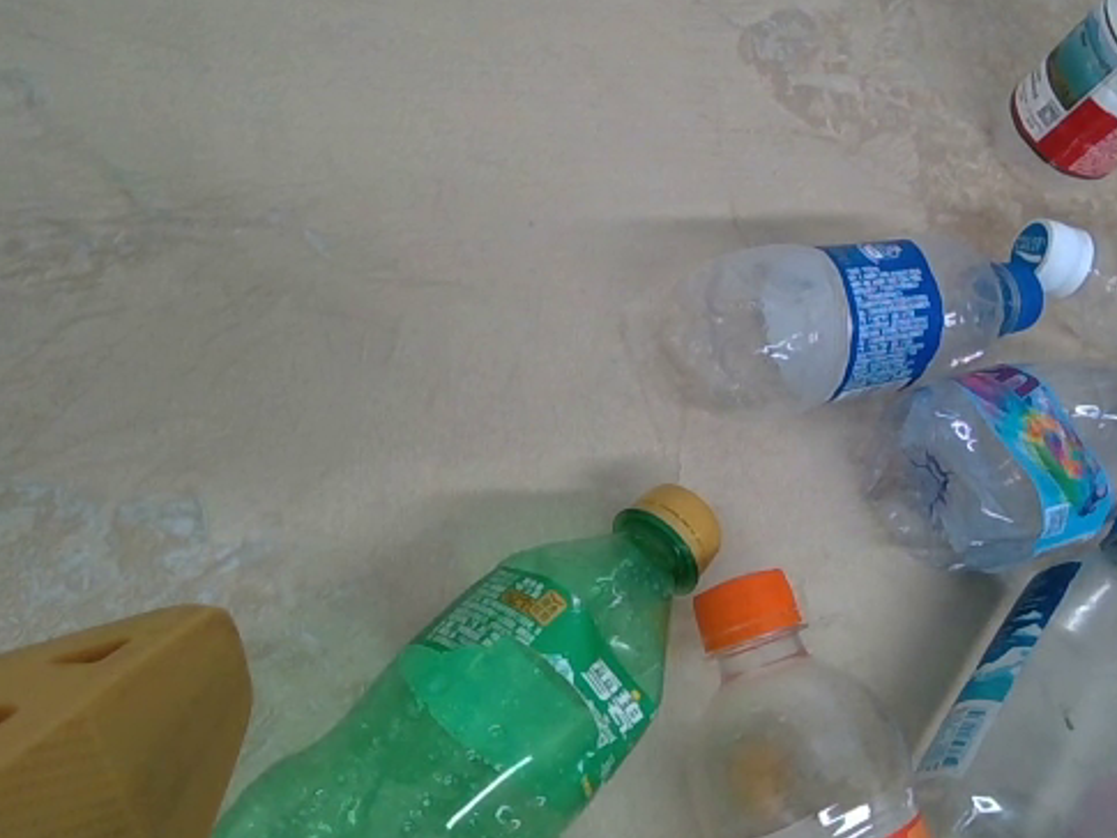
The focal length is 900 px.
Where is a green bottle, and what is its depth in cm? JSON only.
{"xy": [510, 710], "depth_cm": 21.3}
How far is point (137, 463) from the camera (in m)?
0.259
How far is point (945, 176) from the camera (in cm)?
43.6
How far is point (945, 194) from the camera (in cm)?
43.0
